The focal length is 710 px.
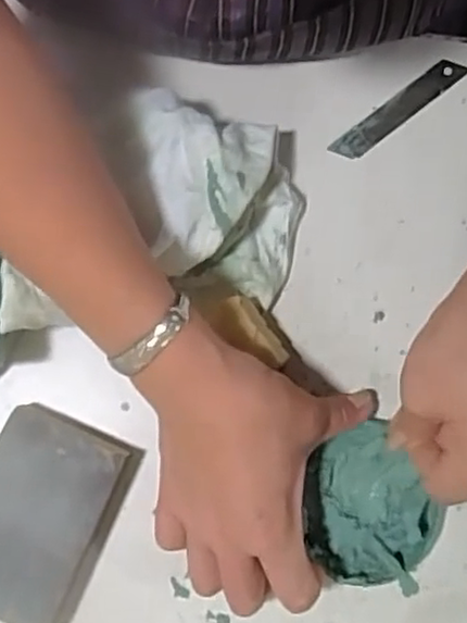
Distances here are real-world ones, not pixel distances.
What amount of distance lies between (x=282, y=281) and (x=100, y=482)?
151 millimetres

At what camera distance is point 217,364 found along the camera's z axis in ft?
1.095

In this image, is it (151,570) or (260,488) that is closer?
(260,488)

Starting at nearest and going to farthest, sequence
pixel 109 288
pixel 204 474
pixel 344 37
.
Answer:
1. pixel 109 288
2. pixel 204 474
3. pixel 344 37

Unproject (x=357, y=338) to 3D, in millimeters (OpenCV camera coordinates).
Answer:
(73, 15, 420)

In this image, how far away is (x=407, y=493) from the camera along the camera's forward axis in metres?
0.397

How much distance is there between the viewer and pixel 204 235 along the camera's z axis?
379mm

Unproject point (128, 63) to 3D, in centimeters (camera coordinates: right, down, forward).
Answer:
(-6.4, -15.1, 41.7)

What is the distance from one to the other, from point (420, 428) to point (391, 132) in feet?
0.605

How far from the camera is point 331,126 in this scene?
43.3 centimetres

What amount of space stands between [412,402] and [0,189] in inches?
8.19

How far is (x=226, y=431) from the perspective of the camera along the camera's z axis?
342mm

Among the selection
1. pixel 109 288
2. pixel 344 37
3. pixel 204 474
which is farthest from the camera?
pixel 344 37

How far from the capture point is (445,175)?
429 mm

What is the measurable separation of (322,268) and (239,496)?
146mm

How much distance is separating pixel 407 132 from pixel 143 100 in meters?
0.168

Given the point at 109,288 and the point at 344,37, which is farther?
the point at 344,37

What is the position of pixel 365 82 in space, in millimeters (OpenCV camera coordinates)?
(85, -146, 437)

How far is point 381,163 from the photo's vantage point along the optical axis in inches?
17.03

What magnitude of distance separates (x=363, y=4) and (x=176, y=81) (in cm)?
12.5

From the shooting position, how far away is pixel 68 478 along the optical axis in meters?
0.392

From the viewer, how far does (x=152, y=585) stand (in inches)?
16.13

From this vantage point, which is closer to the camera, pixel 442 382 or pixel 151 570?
pixel 442 382
